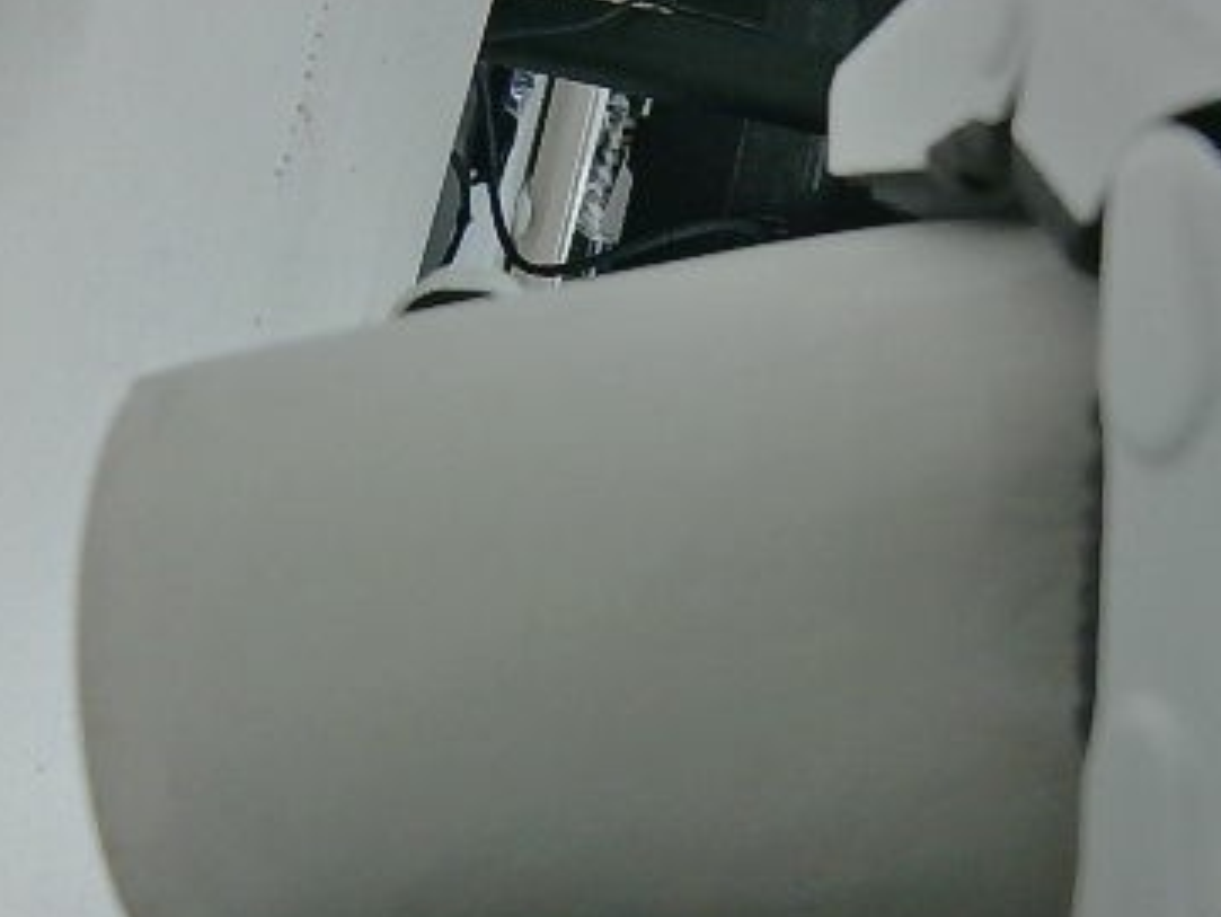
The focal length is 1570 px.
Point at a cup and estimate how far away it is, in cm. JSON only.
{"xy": [613, 712], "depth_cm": 10.8}
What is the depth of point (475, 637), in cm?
11.0
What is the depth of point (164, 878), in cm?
11.8
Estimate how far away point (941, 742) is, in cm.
10.5
